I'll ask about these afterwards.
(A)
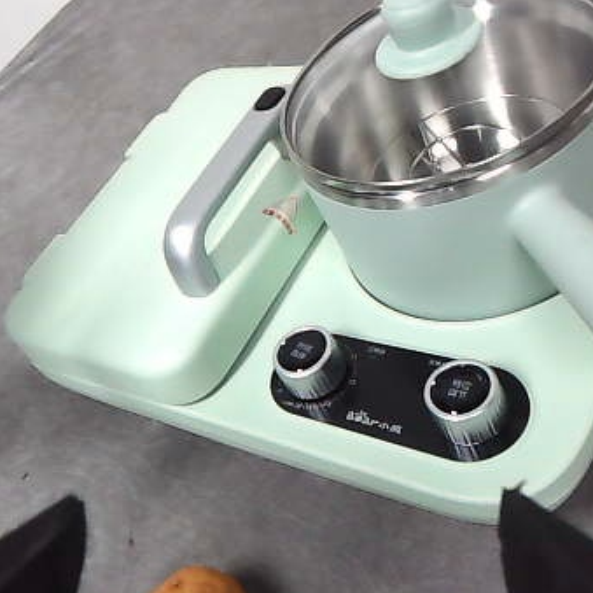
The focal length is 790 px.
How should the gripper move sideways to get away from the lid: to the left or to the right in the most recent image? left
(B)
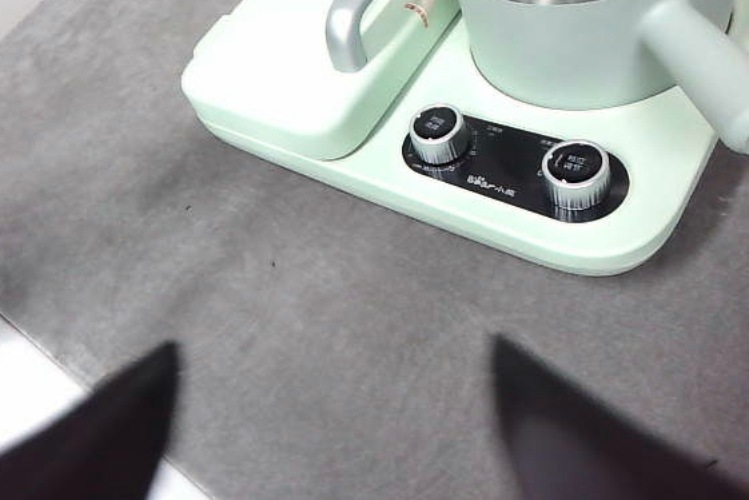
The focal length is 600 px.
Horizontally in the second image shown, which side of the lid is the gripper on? right
